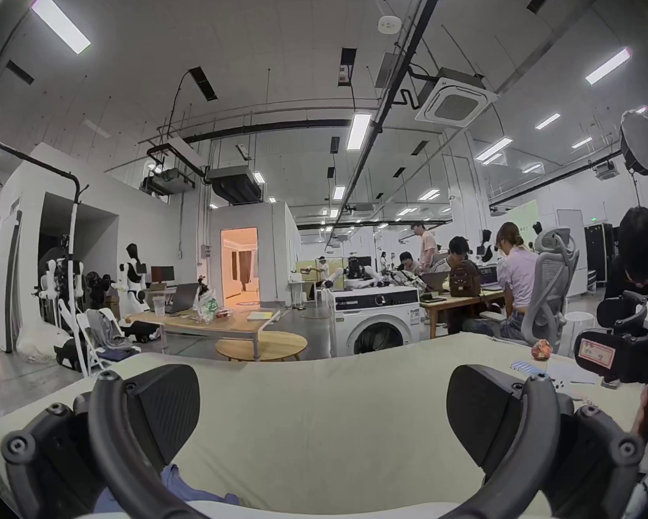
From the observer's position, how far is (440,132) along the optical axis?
19.481 feet

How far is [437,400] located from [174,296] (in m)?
1.575

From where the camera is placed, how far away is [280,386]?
0.785m

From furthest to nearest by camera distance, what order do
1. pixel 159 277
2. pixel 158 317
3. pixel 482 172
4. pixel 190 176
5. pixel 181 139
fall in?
pixel 482 172
pixel 190 176
pixel 159 277
pixel 181 139
pixel 158 317

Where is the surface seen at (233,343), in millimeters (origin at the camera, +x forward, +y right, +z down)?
(1709, -753, 707)

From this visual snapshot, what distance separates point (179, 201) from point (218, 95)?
118.82 inches

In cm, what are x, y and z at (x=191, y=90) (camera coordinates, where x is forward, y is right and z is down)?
(365.4, -303.9, -388.6)

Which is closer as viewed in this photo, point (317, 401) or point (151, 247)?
point (317, 401)

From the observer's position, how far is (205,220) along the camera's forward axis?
19.009 feet

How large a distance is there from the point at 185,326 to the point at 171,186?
5.298 m

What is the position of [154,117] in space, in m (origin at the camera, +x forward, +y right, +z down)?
(4.011, -4.414, -3.686)

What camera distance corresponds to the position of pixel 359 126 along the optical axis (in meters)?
3.419

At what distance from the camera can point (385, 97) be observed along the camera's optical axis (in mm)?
3041

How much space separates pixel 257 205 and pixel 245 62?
12.705ft

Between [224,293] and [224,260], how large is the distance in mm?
943

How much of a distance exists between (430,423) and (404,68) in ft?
11.774

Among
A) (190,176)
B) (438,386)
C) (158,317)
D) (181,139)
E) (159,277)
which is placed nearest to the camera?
(438,386)

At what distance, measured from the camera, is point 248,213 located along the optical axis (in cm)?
622.1

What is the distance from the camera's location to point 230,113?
15.444 feet

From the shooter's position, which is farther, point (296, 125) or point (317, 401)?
point (296, 125)

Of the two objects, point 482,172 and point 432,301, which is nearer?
point 432,301

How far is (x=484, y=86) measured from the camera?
2.049 metres

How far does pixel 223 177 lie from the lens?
472.9 centimetres
